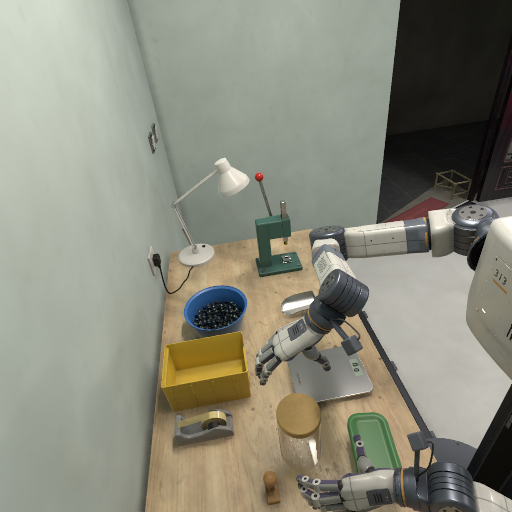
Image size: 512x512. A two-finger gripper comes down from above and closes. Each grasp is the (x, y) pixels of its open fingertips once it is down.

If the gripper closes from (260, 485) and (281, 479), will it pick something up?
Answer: Yes

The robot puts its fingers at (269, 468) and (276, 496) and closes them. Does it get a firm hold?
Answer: Yes

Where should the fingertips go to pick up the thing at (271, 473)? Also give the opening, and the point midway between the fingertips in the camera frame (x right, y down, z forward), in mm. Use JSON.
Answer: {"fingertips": [[260, 485], [282, 480]], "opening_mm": 51, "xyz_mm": [34, 514, 802]}

